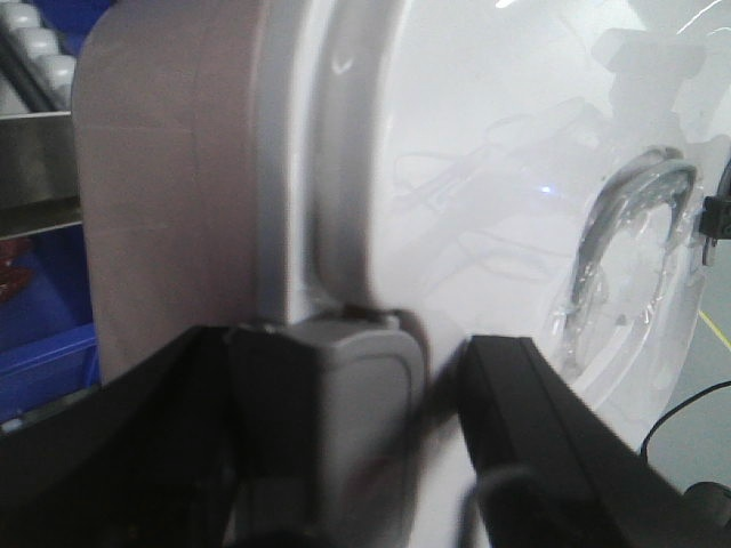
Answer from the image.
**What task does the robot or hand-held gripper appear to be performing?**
It appears to be reaching for or handling the edge of a large, glossy white object, although the exact purpose is unclear.

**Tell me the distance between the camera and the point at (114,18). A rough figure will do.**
11 centimeters

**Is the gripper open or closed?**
The gripper appears to be at least partly open, as there is a visible gap between its two dark fingers.

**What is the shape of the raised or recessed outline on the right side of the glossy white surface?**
A rounded, elongated oval

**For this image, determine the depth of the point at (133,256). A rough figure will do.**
11 centimeters

